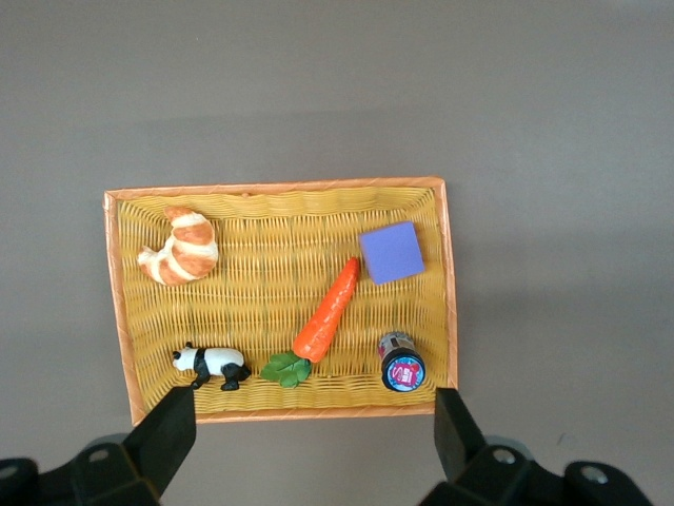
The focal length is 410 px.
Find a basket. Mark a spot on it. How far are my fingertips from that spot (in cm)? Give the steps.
Where the fingertips would meet: at (314, 412), depth ≈ 16.4 cm
Basket: at (286, 236), depth ≈ 53.2 cm
Ahead = object depth - fingertip depth = 53.2 - 16.4 = 36.8 cm
Right of the fingertips ≈ -5.9 cm
Down from the fingertips ≈ -8.9 cm
Straight-line distance = sqrt(ahead^2 + right^2 + down^2) = sqrt(36.8^2 + (-5.9)^2 + (-8.9)^2) = 38.3 cm
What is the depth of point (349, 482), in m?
0.57
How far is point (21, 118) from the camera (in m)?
0.52
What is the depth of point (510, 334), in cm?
55.3
